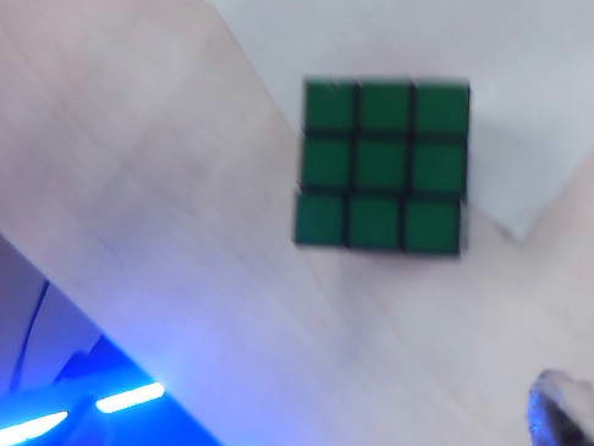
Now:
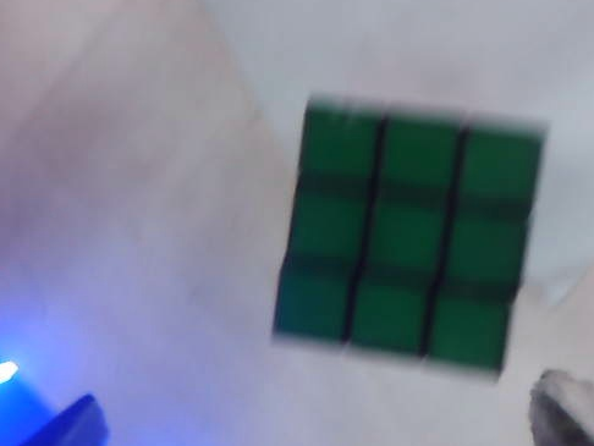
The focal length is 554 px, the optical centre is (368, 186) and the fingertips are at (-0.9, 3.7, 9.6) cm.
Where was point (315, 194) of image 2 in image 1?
[316, 140]
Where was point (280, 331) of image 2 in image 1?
[298, 242]
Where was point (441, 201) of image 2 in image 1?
[403, 136]
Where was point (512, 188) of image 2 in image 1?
[452, 124]
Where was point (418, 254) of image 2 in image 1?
[390, 176]
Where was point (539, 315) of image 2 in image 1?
[507, 248]
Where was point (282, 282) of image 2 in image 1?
[298, 203]
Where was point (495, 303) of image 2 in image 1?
[450, 205]
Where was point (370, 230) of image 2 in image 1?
[355, 162]
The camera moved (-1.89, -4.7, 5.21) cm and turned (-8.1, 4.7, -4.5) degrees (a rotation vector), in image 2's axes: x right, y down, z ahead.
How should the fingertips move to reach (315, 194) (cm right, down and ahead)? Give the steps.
Same point in image 1: (316, 140)
Lens distortion: small
With the camera's turn undone = (316, 140) rotated by (8.1, -4.7, 4.5) degrees = (275, 53)
Parallax in y = 53 - 194 = -141 px
Pixels from centre = 53 - 186 = -133 px
Depth = (focal length · move down - pixels from centre · move ahead) / parallax = (554 · (-4.7) - (-133) · 5.21) / (-141) = (-2603.8 - (-692.93)) / (-141) = -1910.87 / (-141) = 13.6 cm
Right of the camera = (x - centre x) · depth / focal length = (315 - 368) · 13.6 / 554 = -1.3 cm
Down from the camera = (y - centre y) · depth / focal length = (194 - 186) · 13.6 / 554 = 0.2 cm
Offset = (right, down, depth) - fingertips = (-1.3, 0.2, 13.6) - (-0.9, 3.7, 9.6) = (-0.4, -3.5, 4.0) cm
Is that point where the fingertips would close? no
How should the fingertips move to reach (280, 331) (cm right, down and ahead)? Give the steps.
Same point in image 1: (298, 242)
Lens distortion: small
With the camera's turn undone = (298, 242) rotated by (8.1, -4.7, 4.5) degrees = (250, 156)
Parallax in y = 156 - 331 = -175 px
Pixels from centre = 156 - 186 = -30 px
Depth = (focal length · move down - pixels from centre · move ahead) / parallax = (554 · (-4.7) - (-30) · 5.21) / (-175) = (-2603.8 - (-156.3)) / (-175) = -2447.5 / (-175) = 14.0 cm
Right of the camera = (x - centre x) · depth / focal length = (280 - 368) · 14.0 / 554 = -2.2 cm
Down from the camera = (y - centre y) · depth / focal length = (331 - 186) · 14.0 / 554 = 3.7 cm
Offset = (right, down, depth) - fingertips = (-2.2, 3.7, 14.0) - (-0.9, 3.7, 9.6) = (-1.3, 0.0, 4.4) cm
Is that point where the fingertips would close? no
